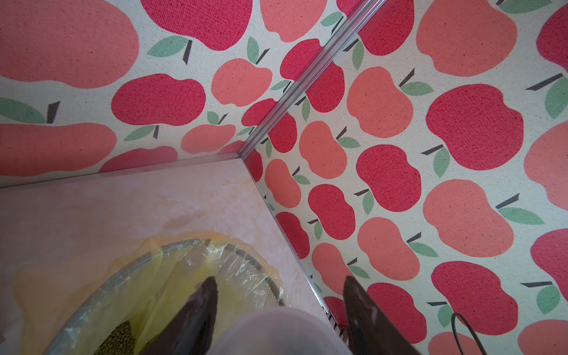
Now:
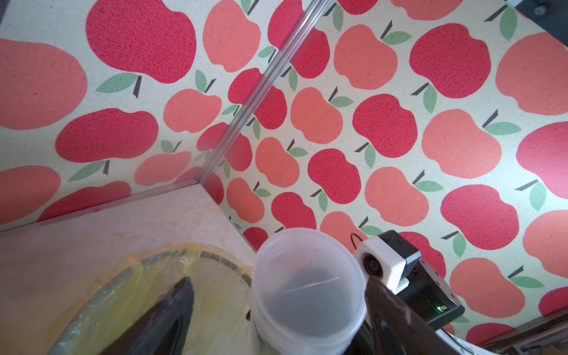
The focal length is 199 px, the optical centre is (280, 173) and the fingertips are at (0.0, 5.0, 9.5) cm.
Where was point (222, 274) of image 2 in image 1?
[245, 273]
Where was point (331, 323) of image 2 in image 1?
out of view
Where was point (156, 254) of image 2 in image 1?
[178, 242]
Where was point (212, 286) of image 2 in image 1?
[233, 283]
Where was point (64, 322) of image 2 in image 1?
[76, 304]
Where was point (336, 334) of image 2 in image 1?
out of view
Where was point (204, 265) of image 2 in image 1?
[228, 260]
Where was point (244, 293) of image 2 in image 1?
[265, 297]
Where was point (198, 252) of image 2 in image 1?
[222, 245]
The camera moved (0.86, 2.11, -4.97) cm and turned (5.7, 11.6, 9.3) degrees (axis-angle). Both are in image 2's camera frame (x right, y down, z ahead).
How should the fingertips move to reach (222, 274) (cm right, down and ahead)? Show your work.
Same point in image 1: (245, 273)
Lens distortion: small
Without the rotation = (245, 273) rotated by (-5.7, -11.6, -9.3) degrees = (219, 314)
Shift in y = 314 - 274 = 40 px
Pixels from centre = 314 - 173 = 141 px
Depth = (focal length * move down - pixels from centre * move ahead) / shift = (199 * 2.11 - 141 * (-4.97)) / 40 = (419.89 - (-700.77)) / 40 = 1120.66 / 40 = 28.0 cm
Right of the camera ~ -8.2 cm
Down from the camera ~ 13.3 cm
From the fingertips = (right, down, depth) - fingertips = (-8.2, 13.3, 28.0) - (0.0, 5.0, 9.5) = (-8.2, 8.3, 18.5) cm
Would closing now pinch that exact spot? no
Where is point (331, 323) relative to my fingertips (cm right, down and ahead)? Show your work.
Same point in image 1: out of view, so can't triangulate
Depth ~ 9.1 cm
Right of the camera ~ 2.4 cm
Down from the camera ~ 6.5 cm
From the fingertips = (right, down, depth) - fingertips = (2.4, 6.5, 9.1) - (0.0, 5.0, 9.5) = (2.4, 1.5, -0.4) cm
Would closing now pinch that exact spot? maybe
